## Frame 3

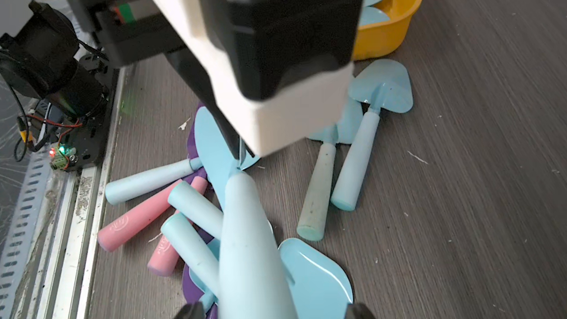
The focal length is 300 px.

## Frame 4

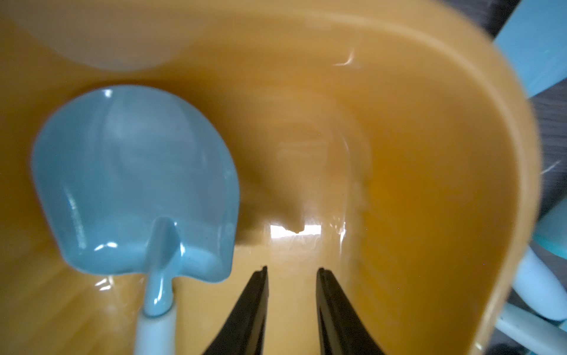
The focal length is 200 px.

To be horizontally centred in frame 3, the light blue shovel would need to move left.
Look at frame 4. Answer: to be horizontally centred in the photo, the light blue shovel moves right.
